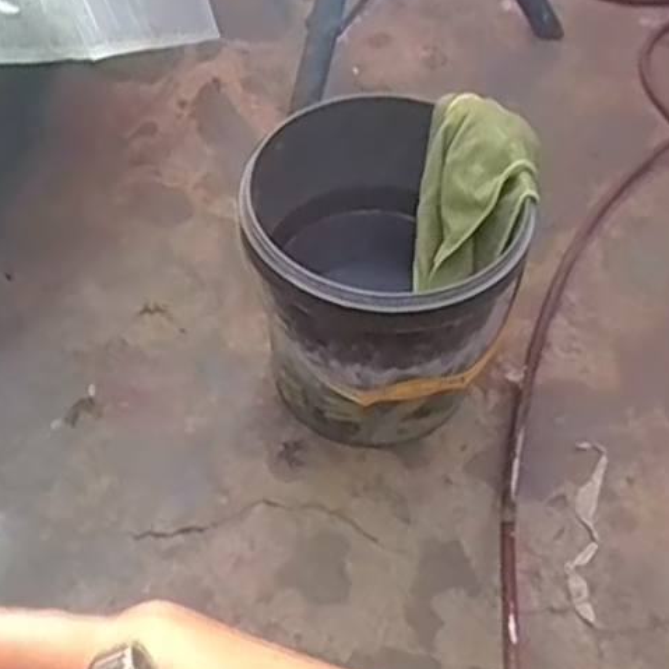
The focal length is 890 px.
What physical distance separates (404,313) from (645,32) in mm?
888

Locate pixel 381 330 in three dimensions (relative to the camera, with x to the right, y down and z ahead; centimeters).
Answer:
(3.5, -0.3, 65.8)

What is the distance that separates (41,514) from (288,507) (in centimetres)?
21.5

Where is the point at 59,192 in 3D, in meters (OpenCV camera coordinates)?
(-0.310, -0.161, 1.014)

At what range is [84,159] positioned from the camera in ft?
3.432

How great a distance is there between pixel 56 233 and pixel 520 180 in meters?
0.527

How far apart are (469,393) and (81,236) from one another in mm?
454

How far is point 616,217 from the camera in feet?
3.451

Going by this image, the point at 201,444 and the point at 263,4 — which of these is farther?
the point at 263,4

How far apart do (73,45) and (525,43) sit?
719 millimetres

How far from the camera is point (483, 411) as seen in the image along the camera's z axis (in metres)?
0.867

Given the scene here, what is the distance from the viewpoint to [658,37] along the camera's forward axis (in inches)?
49.74

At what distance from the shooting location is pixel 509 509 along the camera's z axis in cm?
75.7

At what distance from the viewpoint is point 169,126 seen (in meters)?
1.087

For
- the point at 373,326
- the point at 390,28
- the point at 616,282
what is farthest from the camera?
the point at 390,28

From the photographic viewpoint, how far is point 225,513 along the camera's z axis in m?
0.795

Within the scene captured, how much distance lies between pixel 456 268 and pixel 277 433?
229 mm

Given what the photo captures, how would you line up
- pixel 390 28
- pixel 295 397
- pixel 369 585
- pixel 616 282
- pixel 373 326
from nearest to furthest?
pixel 373 326
pixel 369 585
pixel 295 397
pixel 616 282
pixel 390 28

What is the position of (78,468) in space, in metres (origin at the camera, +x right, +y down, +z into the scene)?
(-0.231, 0.121, 0.817)

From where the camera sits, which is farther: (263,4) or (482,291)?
(263,4)

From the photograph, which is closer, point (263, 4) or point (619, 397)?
point (619, 397)

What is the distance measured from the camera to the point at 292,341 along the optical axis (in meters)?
0.733

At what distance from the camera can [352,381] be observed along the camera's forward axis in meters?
0.728
